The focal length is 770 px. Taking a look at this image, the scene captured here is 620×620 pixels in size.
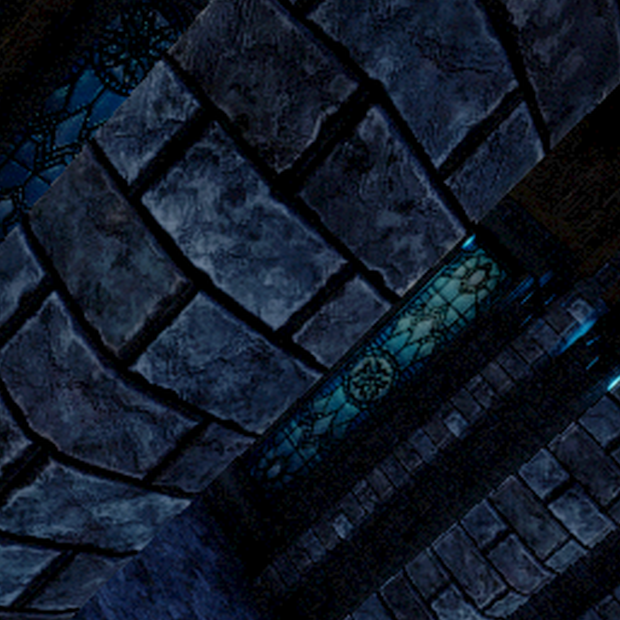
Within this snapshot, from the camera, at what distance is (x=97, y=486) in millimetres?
1473

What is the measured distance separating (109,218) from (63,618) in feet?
3.06

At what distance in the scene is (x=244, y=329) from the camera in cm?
142

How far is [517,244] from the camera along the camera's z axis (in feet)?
32.8

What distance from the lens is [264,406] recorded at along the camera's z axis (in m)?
1.59

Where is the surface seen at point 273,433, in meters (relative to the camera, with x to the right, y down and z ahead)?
(-0.52, 1.87, 11.23)

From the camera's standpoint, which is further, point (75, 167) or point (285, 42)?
point (75, 167)

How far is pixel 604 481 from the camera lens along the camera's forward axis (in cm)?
372

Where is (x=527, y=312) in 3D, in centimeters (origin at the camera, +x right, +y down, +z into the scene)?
(272, 11, 974)

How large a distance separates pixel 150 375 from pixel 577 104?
3.05 ft

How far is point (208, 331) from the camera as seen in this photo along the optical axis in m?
1.38

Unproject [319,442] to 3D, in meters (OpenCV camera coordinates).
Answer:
(0.15, 1.93, 10.77)

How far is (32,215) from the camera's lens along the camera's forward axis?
5.20ft

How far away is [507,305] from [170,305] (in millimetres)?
8974

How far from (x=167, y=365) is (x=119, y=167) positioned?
0.37 m

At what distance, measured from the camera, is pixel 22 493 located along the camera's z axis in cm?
140

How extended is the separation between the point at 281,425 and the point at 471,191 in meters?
9.91

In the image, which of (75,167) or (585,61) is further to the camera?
(75,167)

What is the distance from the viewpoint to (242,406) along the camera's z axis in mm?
1555

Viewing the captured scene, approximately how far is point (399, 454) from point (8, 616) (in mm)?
8222
